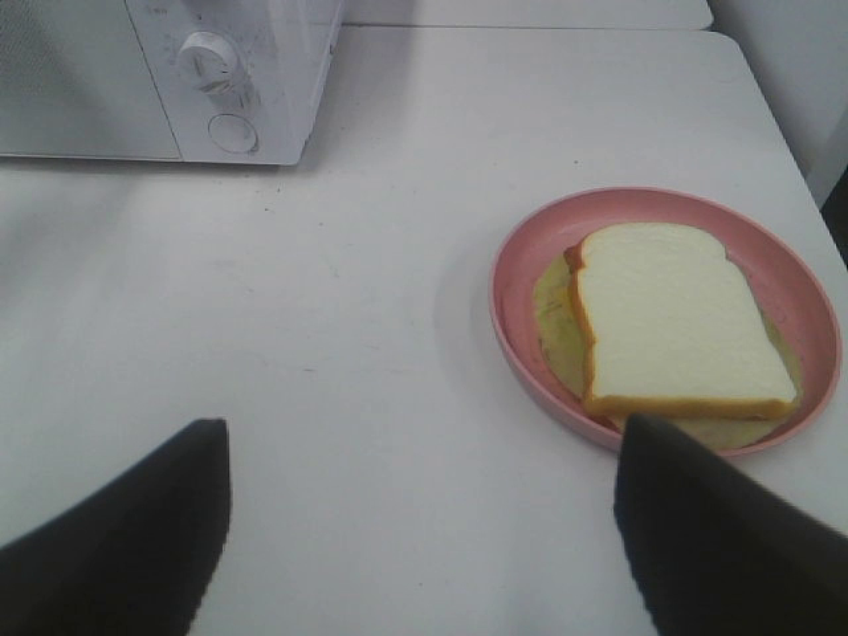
How close are the fingertips to the sandwich located at (669, 323), distance-wise?

28.8 centimetres

How much left-right adjustment before the fingers are lined up with the pink plate located at (509, 292)?

Right by 6.4 centimetres

Along the approach direction, how far must the gripper still advance to reach the pink plate located at (509, 292)?

30.8 centimetres

